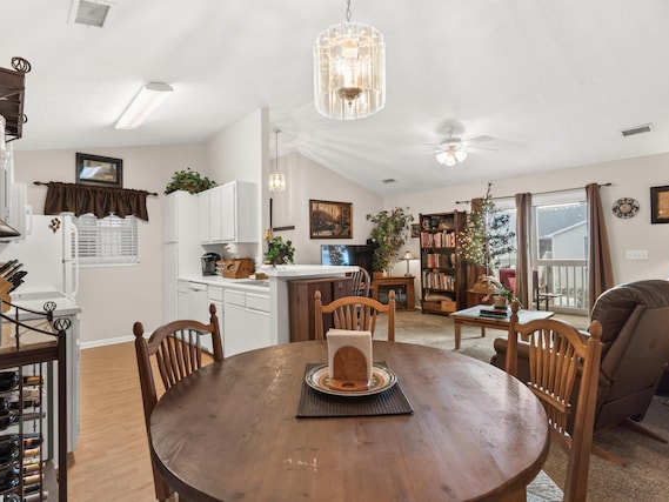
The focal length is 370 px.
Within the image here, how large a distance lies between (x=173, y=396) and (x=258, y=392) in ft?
0.89

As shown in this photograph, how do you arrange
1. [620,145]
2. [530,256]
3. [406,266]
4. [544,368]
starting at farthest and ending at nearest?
[406,266]
[530,256]
[620,145]
[544,368]

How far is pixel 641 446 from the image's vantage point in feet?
7.46

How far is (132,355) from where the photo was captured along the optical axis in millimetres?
4449

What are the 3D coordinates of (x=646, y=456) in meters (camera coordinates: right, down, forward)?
(1.81, 1.20, 2.16)

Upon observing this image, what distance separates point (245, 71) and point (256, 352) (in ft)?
9.16

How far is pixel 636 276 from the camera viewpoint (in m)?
4.96

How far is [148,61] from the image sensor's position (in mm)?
2915

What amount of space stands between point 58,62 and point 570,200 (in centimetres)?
634

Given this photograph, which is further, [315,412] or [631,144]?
[631,144]

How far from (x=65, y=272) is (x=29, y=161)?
1.60m

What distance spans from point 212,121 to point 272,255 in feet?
6.60

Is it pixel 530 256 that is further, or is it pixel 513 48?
pixel 530 256

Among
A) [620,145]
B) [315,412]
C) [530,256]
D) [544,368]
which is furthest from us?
[530,256]

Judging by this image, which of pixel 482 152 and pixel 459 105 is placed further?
pixel 482 152

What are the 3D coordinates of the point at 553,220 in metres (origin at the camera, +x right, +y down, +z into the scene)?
(3.58, -0.50, 6.09)

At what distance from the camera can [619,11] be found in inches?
104

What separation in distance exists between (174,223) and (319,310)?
3783 millimetres

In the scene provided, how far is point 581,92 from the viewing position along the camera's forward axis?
11.9 ft

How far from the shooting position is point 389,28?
303cm

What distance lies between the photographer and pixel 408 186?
7281mm

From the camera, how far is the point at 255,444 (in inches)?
36.0

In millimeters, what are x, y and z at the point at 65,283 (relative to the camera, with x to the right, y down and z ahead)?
(-2884, 353, 4044)
